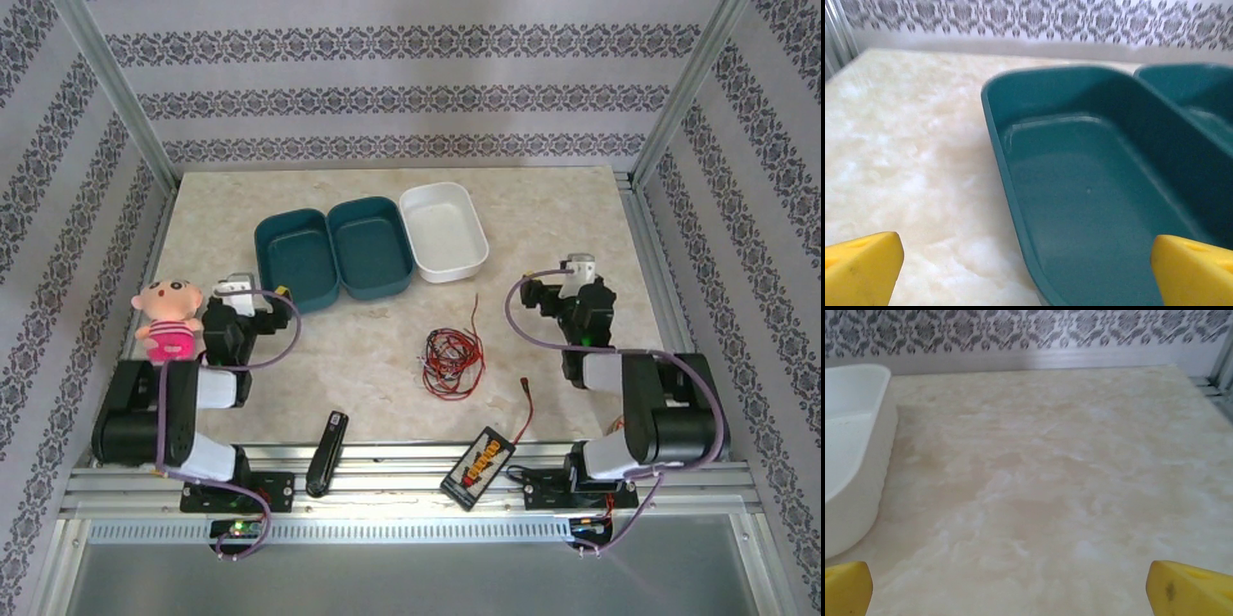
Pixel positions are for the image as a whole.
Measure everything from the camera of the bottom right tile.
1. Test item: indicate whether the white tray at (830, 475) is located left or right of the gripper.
left
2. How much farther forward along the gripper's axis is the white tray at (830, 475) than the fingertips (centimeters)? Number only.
19.0
